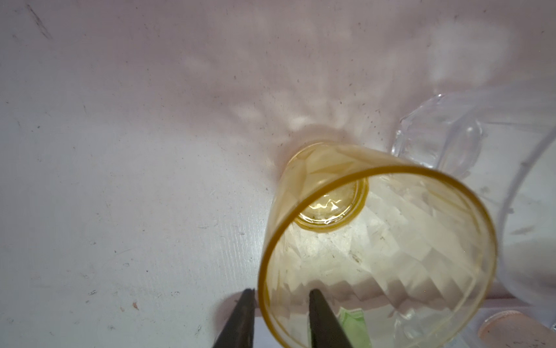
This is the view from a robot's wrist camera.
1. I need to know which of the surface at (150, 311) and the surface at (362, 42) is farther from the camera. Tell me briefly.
The surface at (150, 311), by depth.
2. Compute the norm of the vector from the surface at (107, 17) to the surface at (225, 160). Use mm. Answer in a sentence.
It comes to 99mm.
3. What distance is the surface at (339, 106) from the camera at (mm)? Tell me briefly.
Roughly 143mm.
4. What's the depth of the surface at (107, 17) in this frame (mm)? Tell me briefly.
Maybe 126mm.
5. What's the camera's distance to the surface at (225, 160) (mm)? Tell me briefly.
Somewhere near 151mm.
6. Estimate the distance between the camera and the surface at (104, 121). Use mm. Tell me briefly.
Roughly 142mm from the viewpoint.
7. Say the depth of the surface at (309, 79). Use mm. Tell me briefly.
137mm or so.
